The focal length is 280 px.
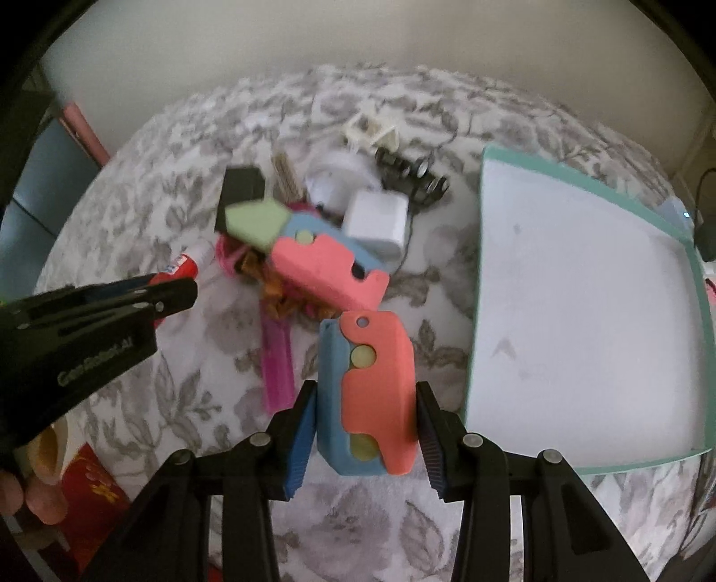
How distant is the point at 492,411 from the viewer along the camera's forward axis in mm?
140

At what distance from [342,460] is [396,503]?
2.75 inches

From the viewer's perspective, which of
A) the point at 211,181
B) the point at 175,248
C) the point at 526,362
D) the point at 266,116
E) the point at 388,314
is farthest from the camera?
the point at 266,116

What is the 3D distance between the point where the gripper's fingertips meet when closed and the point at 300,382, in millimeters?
52

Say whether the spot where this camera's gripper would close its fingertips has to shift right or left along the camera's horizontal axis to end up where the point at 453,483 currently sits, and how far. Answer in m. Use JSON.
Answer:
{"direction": "right", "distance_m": 0.023}

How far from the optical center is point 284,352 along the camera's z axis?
16.4cm

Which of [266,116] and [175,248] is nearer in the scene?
[175,248]

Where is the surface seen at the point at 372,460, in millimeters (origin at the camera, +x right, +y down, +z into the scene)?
(3, 53, 92)

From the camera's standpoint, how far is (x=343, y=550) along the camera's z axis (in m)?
0.120

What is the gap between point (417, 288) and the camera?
175 mm

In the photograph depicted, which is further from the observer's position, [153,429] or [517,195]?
[517,195]

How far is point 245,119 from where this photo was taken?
301 millimetres

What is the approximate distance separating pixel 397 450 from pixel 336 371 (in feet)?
0.125

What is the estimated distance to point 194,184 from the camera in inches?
10.07

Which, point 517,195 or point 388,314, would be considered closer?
point 388,314

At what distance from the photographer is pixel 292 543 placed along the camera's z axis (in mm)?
123

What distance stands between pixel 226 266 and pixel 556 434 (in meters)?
0.253

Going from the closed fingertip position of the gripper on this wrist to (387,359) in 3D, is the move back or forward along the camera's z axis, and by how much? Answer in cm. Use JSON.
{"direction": "back", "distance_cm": 2.3}

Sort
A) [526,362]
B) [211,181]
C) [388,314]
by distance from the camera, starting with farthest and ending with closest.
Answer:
1. [211,181]
2. [526,362]
3. [388,314]

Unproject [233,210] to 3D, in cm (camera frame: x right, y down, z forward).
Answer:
(-7.0, -5.7, 12.9)

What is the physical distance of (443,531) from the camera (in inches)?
4.68

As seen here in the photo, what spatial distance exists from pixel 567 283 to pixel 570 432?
0.104 meters

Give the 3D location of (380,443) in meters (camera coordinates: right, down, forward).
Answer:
(0.006, 0.047, 0.094)

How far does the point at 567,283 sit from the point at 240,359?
0.783 feet

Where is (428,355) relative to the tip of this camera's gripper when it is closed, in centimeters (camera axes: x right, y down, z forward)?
(3.8, -1.3, 3.0)

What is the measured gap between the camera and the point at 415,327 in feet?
0.547

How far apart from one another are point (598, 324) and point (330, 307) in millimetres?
191
